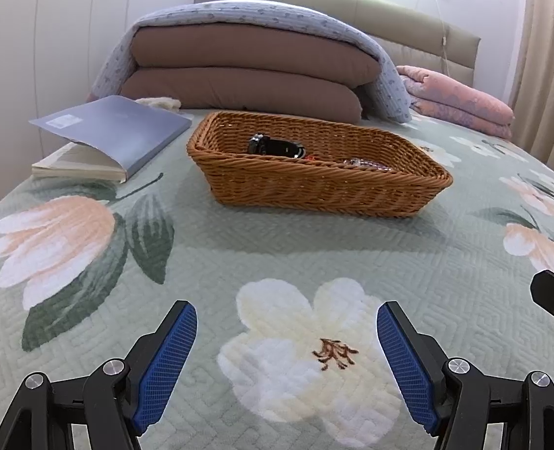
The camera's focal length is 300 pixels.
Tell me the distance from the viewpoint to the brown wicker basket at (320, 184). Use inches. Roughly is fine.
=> ~11 inches
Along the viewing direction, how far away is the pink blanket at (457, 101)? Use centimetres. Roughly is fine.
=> ~115 centimetres
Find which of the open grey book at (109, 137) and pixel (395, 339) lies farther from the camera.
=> the open grey book at (109, 137)
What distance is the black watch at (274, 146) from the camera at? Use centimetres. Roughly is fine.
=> ~34 centimetres
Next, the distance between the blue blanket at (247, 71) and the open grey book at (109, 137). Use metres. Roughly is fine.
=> ~0.41 metres
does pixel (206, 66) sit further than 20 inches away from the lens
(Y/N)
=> Y
